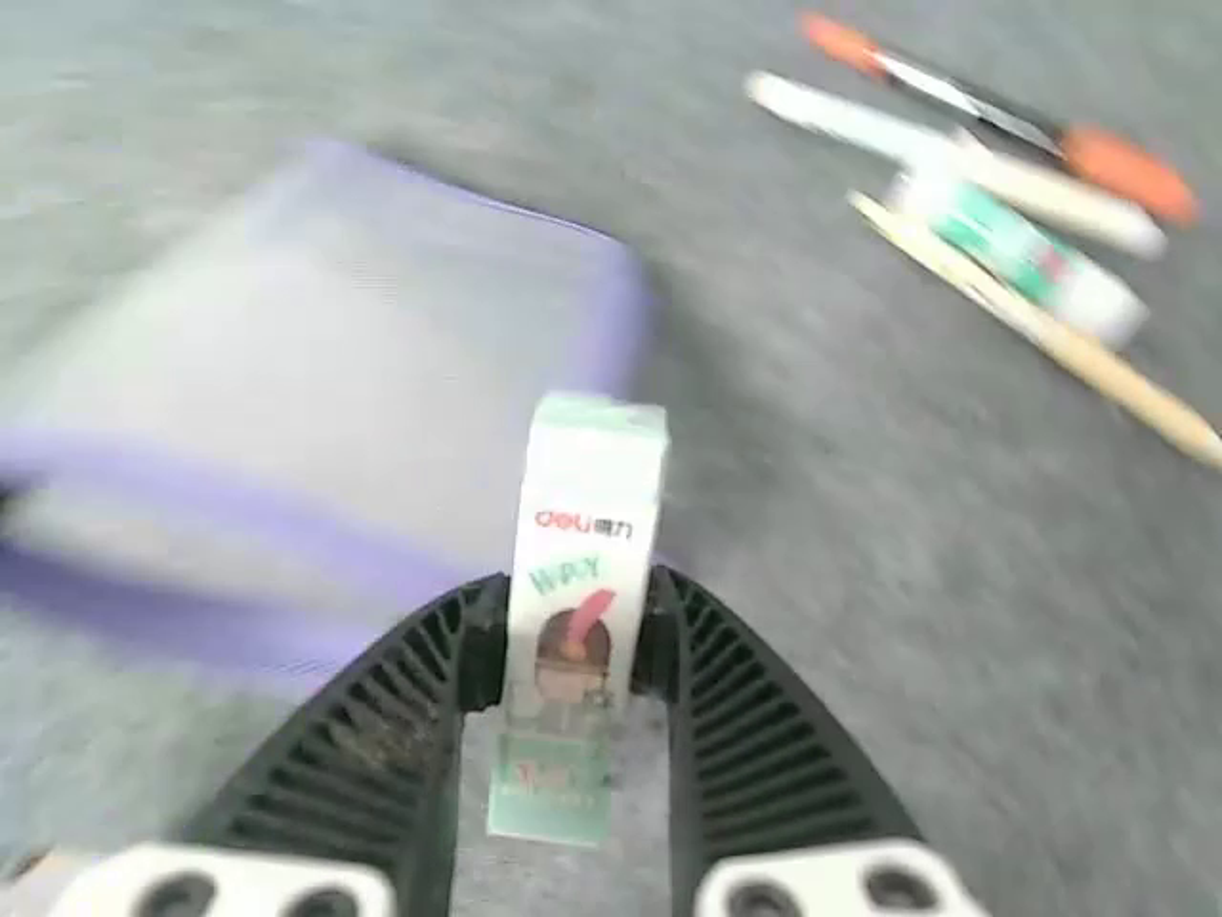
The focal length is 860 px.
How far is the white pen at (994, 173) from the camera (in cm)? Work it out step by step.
Actual size ≈ 15.6 cm
Edge pixels: (747, 78), (1165, 240)
Size in the image = √((1165 - 747)² + (240 - 78)²) = 448 px
Depth = focal length × actual size / size in the image = 860 × 15.6 / 448 = 29.9 cm
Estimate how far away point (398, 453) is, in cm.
32.4
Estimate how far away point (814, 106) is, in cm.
31.5
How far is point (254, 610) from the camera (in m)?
0.33
